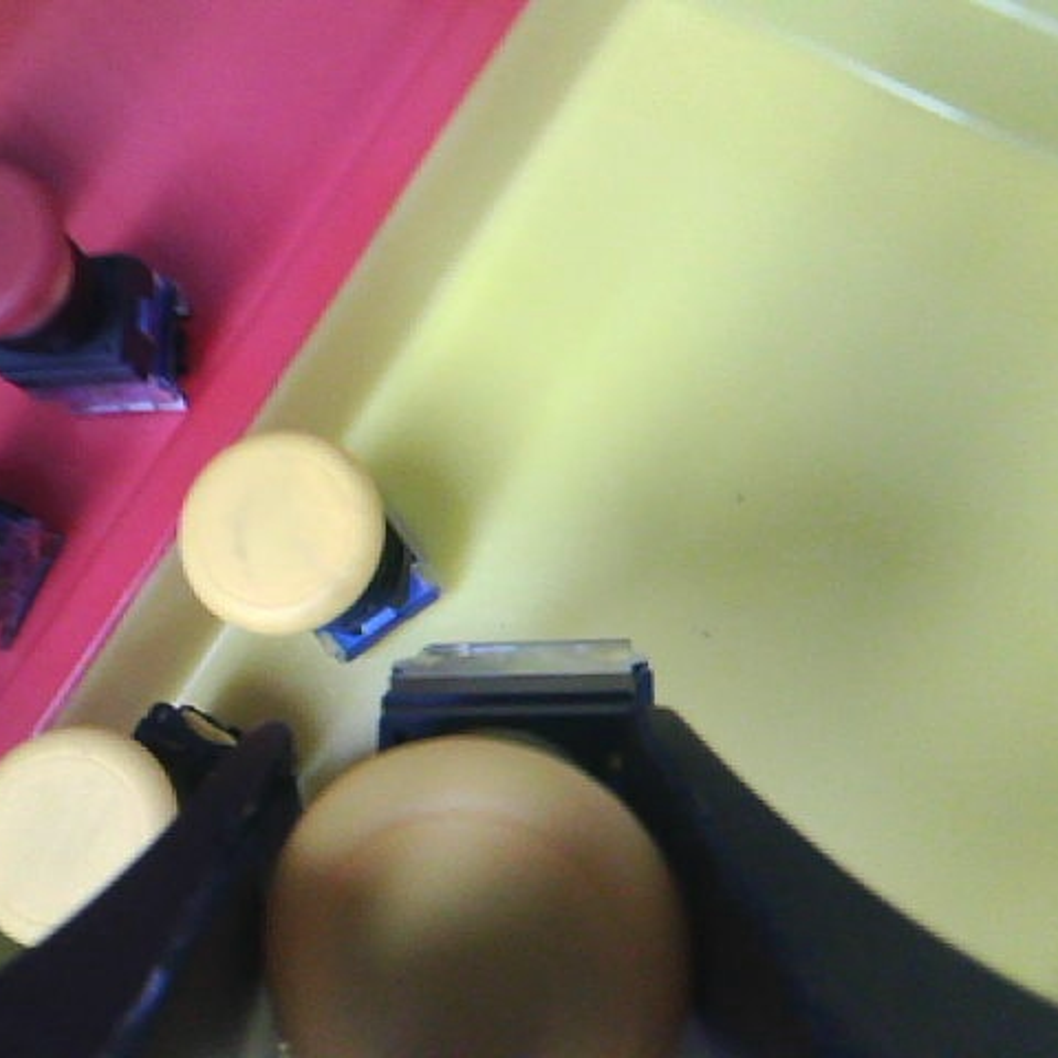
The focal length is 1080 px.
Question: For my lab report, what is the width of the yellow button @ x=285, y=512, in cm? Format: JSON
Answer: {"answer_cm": 3.8}

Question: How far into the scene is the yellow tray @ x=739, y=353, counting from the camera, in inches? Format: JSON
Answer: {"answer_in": 10.6}

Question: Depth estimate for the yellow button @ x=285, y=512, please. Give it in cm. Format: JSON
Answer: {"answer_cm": 19.9}

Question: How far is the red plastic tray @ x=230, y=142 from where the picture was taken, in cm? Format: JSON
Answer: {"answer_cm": 29.6}

